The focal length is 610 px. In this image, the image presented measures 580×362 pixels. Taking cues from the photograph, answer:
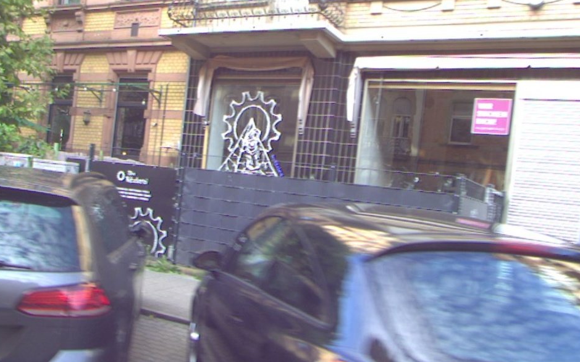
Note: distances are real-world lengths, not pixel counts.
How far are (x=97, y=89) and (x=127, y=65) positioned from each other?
108cm

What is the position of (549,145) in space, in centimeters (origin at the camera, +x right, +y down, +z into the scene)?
(423, -55, 1043)

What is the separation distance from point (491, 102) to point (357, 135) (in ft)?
7.97

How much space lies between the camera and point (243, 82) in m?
13.0

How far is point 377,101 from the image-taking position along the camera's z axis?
12.4m

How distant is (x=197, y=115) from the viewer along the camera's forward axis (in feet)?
43.7

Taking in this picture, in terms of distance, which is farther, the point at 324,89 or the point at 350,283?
the point at 324,89

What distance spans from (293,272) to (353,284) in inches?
31.4

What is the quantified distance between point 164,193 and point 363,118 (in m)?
4.41

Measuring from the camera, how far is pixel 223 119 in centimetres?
1366

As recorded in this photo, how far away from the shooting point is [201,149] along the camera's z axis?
13.3 metres

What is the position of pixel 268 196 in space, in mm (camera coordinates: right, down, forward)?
(-309, 212, 8471)

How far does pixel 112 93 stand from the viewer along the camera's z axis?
14.8 m

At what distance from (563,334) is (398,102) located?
1171 centimetres

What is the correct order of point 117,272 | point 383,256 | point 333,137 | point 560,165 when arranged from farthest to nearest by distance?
point 333,137
point 560,165
point 117,272
point 383,256

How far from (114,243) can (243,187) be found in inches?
197

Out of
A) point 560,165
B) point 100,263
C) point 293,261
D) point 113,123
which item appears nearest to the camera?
point 293,261

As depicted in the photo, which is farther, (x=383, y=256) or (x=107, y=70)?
(x=107, y=70)

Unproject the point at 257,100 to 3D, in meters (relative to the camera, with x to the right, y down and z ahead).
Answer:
(-0.87, -1.98, 15.68)

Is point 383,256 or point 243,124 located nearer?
point 383,256

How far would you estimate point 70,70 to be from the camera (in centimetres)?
1543

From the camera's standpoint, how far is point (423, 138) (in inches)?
636

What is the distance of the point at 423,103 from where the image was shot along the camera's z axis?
15.6 m
